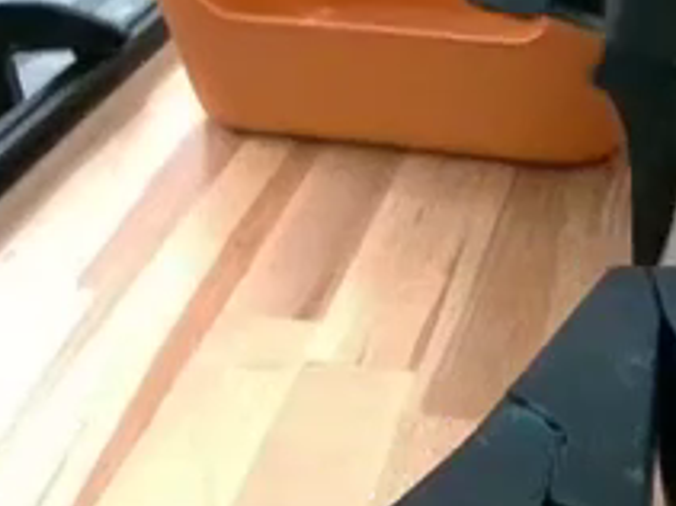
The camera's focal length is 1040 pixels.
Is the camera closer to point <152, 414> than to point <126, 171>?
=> yes
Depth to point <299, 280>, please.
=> 46.7 cm
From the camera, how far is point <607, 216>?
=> 47.6 cm
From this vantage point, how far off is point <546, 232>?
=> 47.3 cm
